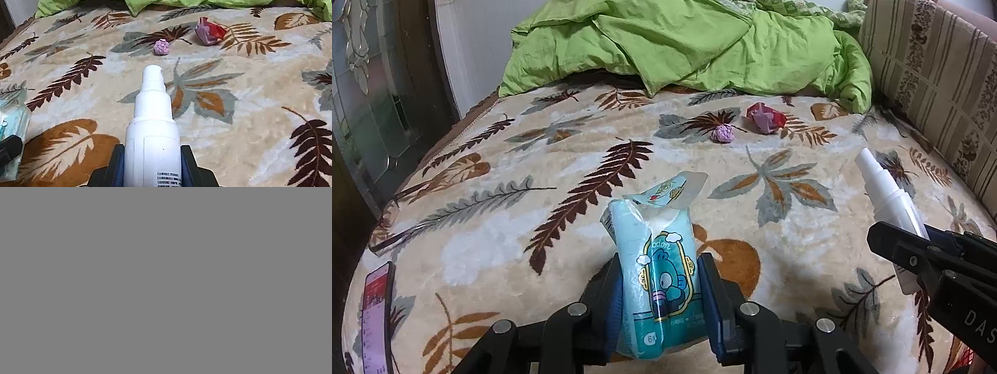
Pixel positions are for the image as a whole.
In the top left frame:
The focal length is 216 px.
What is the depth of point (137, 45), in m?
0.415
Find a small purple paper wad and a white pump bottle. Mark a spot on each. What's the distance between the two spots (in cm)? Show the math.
Small purple paper wad: at (162, 47), depth ~ 36.8 cm
White pump bottle: at (152, 153), depth ~ 9.7 cm
Gap across the image ~ 10.9 cm
Depth gap = 36.8 - 9.7 = 27.1 cm
Distance = sqrt(gap across the image**2 + depth gap**2) = sqrt(10.9**2 + 27.1**2) = 29.2 cm
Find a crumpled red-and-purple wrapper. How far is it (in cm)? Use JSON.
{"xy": [209, 31], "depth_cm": 35.4}
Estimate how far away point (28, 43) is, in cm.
56.7
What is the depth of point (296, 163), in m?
0.171
